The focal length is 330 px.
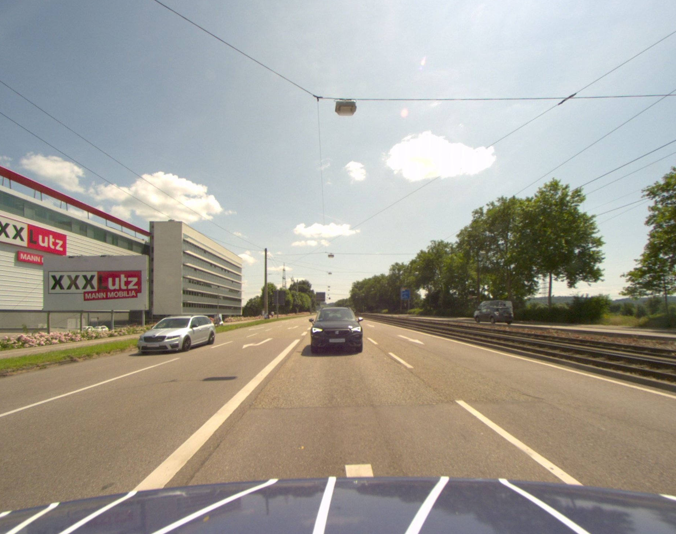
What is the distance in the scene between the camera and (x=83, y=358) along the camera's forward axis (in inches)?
441

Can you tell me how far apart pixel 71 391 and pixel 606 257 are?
147 feet

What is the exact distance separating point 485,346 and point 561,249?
28.0 m

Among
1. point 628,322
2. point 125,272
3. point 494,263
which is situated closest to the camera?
point 125,272

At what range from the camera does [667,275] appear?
91.3 ft

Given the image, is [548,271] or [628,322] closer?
[628,322]

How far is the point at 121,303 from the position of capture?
2501cm

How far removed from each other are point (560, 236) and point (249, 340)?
35.9m

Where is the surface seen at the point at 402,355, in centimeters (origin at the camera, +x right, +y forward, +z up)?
(224, 1122, -311)

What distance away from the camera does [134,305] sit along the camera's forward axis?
985 inches

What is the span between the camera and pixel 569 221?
3804 centimetres

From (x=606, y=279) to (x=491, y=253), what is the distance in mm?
14316

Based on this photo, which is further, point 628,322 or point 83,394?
point 628,322

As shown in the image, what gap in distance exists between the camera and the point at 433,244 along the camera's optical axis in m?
75.4

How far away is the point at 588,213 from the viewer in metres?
38.3

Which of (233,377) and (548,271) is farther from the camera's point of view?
(548,271)

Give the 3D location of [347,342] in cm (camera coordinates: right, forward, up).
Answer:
(33, 1133, -267)

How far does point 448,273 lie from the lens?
2537 inches

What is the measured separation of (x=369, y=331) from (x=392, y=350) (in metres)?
10.6

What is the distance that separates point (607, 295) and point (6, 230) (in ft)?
286

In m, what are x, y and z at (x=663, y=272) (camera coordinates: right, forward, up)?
(25.99, 27.13, -0.62)

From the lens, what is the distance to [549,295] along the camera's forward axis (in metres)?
40.5

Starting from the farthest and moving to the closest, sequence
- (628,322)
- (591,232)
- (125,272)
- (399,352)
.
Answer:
(591,232) > (628,322) > (125,272) > (399,352)
